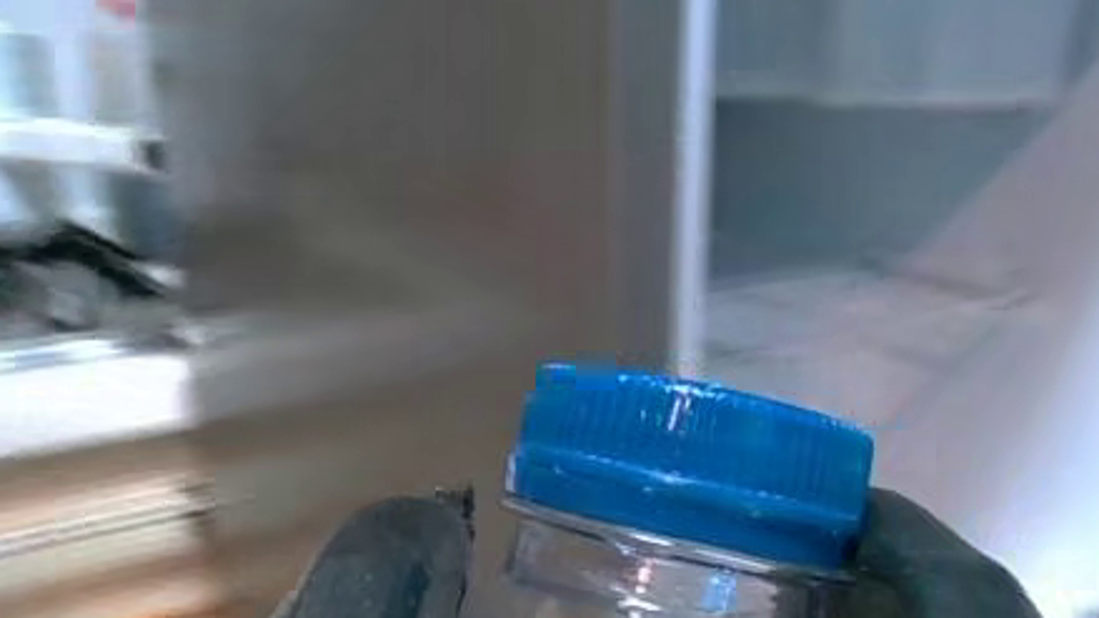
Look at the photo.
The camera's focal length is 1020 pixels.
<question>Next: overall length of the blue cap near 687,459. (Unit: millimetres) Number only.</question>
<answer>30</answer>
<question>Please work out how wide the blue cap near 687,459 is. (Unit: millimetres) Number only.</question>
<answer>13</answer>
